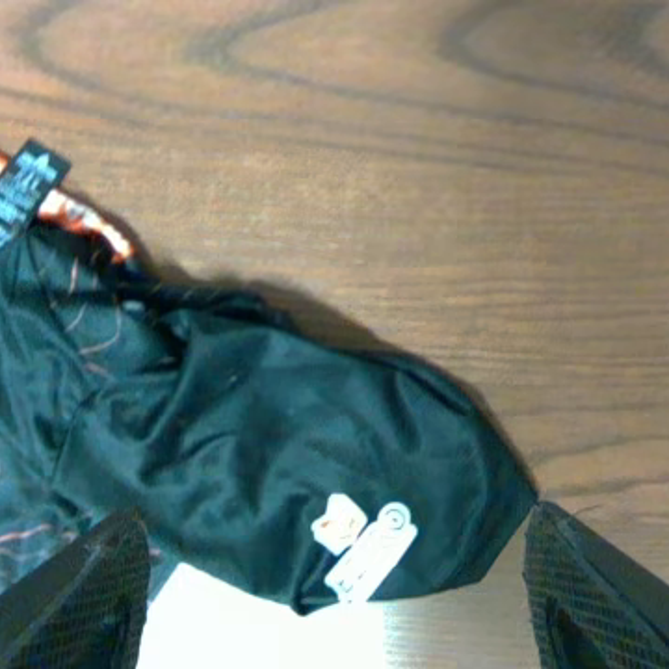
Query: What depth would a depth sensor at the camera report for the black jersey?
Result: Looks like 13.2 in.
Query: am i left of the black jersey
Write 1 for yes and 0 for no.
Result: 0
